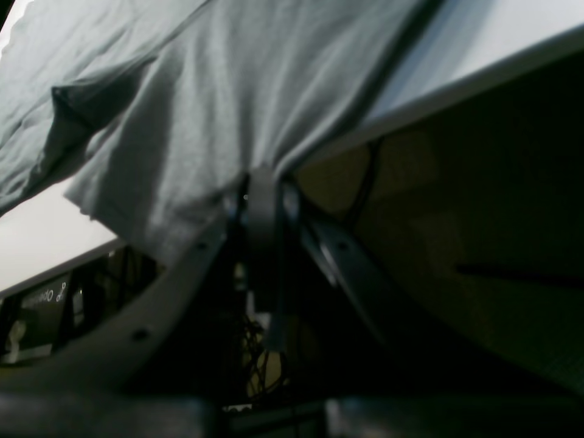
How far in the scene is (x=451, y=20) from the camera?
103 millimetres

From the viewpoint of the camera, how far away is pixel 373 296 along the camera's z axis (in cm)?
6.7

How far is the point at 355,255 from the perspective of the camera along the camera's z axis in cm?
8.0

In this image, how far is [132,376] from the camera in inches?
1.88

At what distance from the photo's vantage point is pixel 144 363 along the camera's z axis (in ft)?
0.164

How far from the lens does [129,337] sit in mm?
55

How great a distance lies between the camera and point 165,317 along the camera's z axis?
6.1cm

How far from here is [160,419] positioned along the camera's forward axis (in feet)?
0.121
